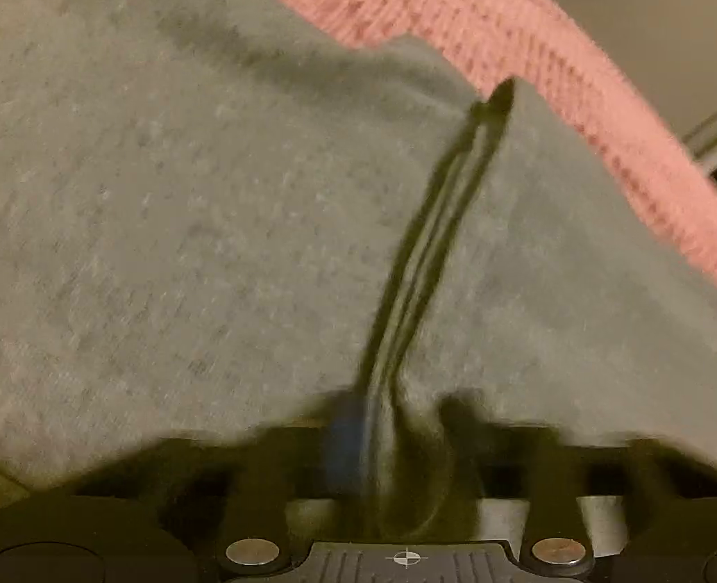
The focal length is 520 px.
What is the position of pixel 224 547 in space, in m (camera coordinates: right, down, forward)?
(-0.019, 0.035, 0.065)

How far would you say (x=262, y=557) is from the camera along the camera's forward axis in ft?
0.205

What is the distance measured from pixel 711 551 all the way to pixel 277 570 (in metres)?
0.059

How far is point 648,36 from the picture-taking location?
165.9cm

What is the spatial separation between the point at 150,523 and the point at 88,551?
0.036ft

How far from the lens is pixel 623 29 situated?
1.698 m

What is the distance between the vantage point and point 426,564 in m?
0.060

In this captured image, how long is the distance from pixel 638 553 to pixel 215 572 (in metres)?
0.057

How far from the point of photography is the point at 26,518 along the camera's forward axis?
0.062 metres

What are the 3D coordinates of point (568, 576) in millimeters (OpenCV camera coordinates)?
(27, 38, 57)

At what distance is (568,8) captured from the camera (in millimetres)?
1766

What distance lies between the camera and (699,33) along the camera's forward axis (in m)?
1.530

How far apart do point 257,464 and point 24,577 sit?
0.046 m

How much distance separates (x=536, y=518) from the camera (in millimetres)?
68

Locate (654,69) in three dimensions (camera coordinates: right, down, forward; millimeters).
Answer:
(1186, -911, 1725)

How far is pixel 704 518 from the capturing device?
0.191 feet
